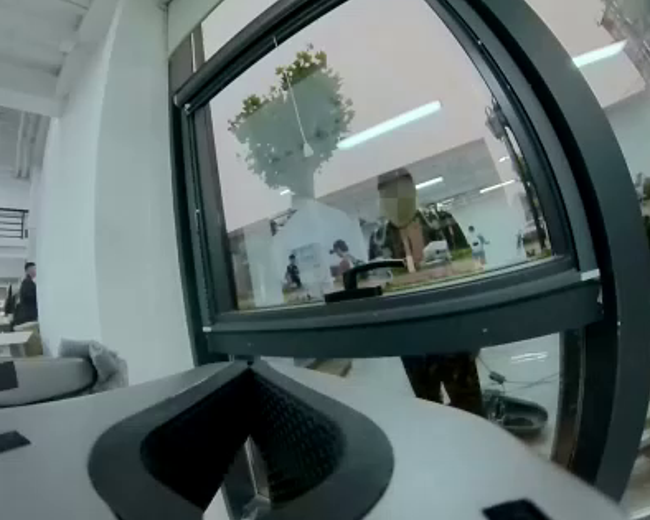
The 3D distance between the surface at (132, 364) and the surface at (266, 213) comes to 51.5 cm.
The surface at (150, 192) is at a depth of 58.5 cm.
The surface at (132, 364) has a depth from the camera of 46.9 cm.
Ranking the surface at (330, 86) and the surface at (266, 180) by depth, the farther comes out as the surface at (266, 180).
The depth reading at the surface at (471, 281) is 41.2 cm.
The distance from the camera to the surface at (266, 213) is 63.1 cm.
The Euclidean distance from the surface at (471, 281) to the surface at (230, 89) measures 82.4 cm.
